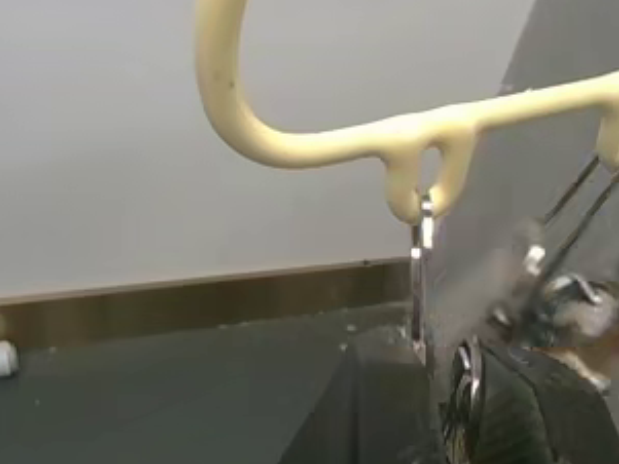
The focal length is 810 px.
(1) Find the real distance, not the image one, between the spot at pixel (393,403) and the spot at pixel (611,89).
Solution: 82mm
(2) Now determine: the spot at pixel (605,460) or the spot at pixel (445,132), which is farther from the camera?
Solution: the spot at pixel (445,132)
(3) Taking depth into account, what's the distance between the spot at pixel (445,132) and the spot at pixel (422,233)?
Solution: 19mm
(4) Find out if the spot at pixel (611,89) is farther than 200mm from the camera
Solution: no
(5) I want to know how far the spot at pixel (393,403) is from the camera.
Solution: 73mm
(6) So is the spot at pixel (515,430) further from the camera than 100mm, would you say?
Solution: no
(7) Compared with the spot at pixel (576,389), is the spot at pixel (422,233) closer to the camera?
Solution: no
